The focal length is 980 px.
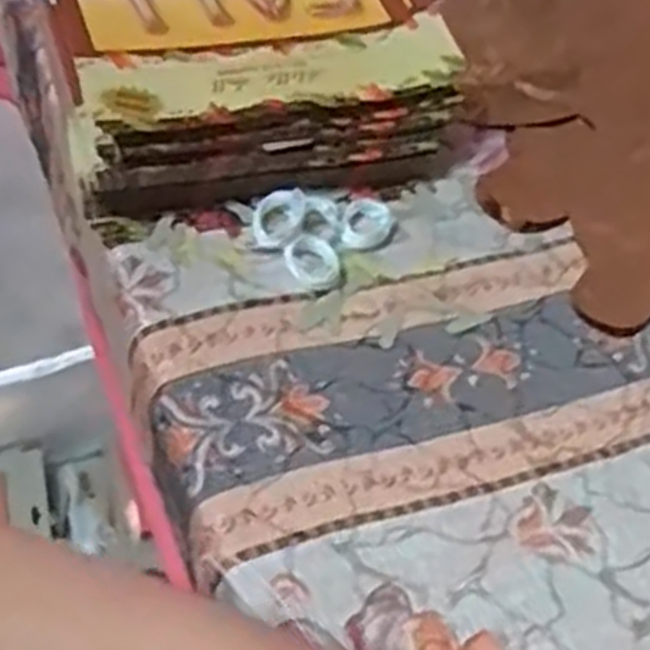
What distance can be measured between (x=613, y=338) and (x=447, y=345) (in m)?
0.092

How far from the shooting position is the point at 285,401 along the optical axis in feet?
1.548

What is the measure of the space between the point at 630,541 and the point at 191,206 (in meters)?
0.273

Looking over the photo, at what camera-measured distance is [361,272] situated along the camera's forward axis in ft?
1.715

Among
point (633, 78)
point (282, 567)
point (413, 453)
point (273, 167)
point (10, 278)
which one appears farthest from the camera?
point (10, 278)

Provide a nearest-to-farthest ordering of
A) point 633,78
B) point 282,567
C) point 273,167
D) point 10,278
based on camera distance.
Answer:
point 282,567
point 273,167
point 633,78
point 10,278

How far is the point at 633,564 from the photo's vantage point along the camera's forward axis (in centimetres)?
45.3

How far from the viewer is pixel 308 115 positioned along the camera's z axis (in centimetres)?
50.7

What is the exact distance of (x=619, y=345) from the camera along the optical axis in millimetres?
524

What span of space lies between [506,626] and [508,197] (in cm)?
24.8

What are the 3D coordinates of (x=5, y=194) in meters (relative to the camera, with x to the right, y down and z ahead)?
(-0.463, -0.189, 1.406)

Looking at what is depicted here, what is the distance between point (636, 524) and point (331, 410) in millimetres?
150

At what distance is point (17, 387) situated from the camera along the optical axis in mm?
979

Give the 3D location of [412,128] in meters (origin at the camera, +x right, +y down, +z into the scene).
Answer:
(0.047, -0.108, 0.532)

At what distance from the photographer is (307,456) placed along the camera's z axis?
18.02 inches

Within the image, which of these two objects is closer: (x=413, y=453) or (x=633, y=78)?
(x=413, y=453)

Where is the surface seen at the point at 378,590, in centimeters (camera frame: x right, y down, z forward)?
(2.3, 11.2, 42.8)

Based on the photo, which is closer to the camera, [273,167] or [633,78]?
[273,167]

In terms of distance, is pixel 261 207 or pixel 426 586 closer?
pixel 426 586

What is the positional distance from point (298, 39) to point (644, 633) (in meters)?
0.342

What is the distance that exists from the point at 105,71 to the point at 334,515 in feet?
0.804

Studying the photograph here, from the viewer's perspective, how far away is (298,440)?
0.462 m

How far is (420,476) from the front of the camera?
46.3 cm
